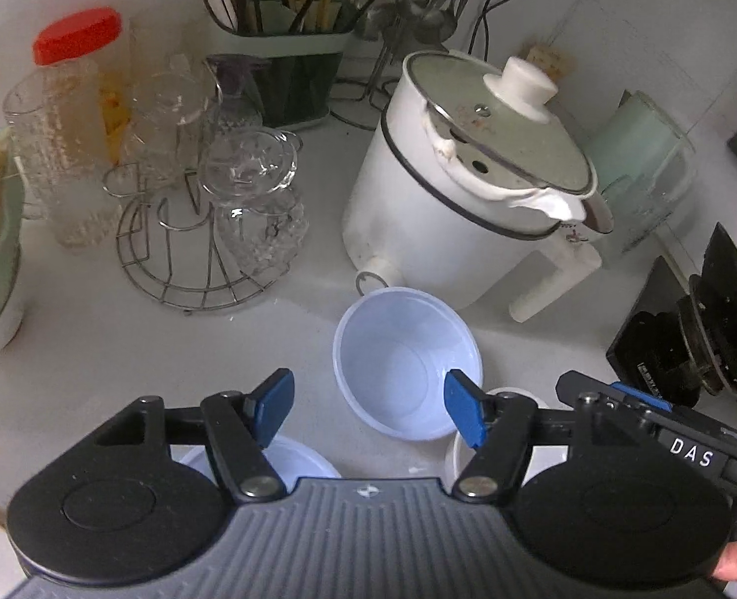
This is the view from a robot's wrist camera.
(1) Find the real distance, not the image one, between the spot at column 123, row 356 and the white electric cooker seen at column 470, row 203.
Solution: Around 273mm.
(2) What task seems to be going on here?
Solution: A gripper seems to be reaching toward bowls on a counter, perhaps to pick one up or move it.
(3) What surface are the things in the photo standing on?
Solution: They are standing on a light grey or white countertop.
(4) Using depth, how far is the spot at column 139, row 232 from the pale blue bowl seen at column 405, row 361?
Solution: ~265mm
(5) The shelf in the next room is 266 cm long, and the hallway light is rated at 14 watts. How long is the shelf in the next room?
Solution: The shelf in the next room is 266 cm long.
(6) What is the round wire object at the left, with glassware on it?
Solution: A metal cup rack
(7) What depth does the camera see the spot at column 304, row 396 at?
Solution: The depth is 275mm.
